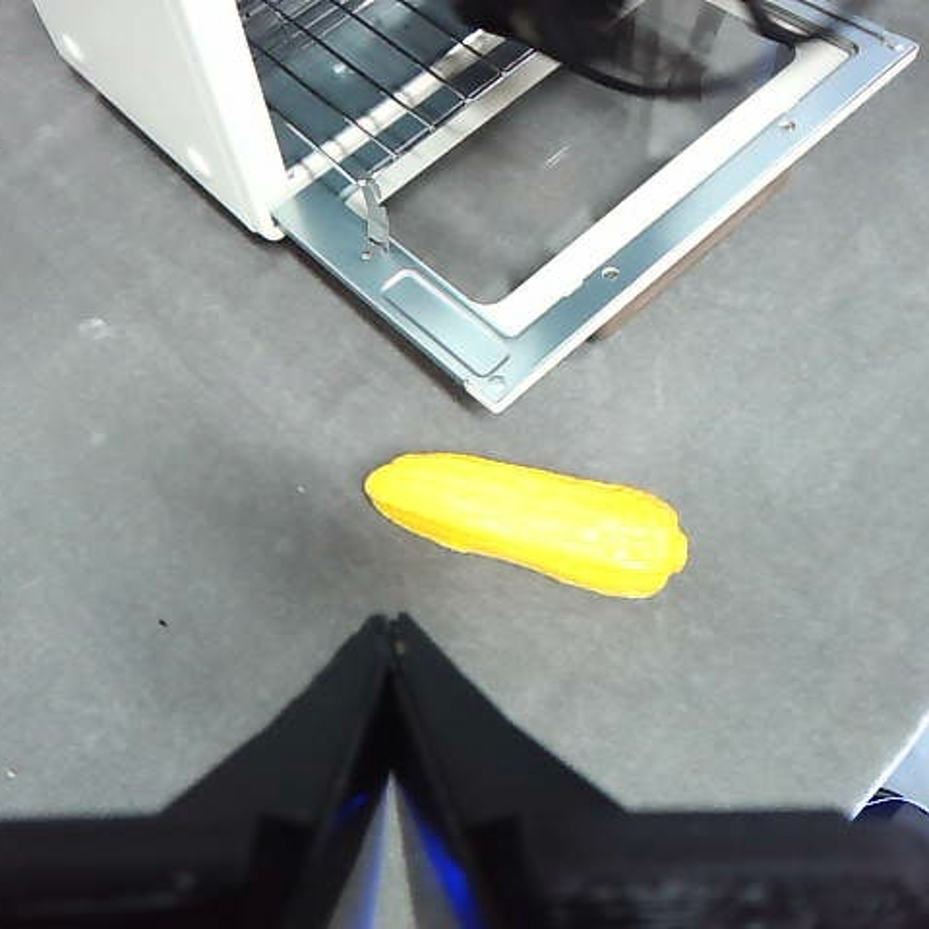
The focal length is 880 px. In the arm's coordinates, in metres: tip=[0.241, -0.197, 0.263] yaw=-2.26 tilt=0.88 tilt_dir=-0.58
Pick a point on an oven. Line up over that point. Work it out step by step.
Oven: at (171, 88)
Where the gripper would land: (477, 861)
Error right in the picture ≈ -0.114 m
Error up in the picture ≈ 0.310 m
Picture right, in the arm's axes = (cos(yaw), sin(yaw)) = (cos(-2.26), sin(-2.26)) = (-0.636, -0.772)
Picture up, in the arm's axes = (-sin(yaw), cos(yaw)) = (0.772, -0.636)
Move = error right * picture right + error up * picture up = -0.114 * (-0.636, -0.772) + 0.310 * (0.772, -0.636) = (0.312, -0.109) m
Goal = tip + move = (0.241, -0.197) + (0.312, -0.109) = (0.553, -0.306) m
Distance to move = sqrt(0.312^2 + (-0.109)^2) = 0.330 m
Lined up already (within 0.02 m)? 0.330 >= 0.02, so no
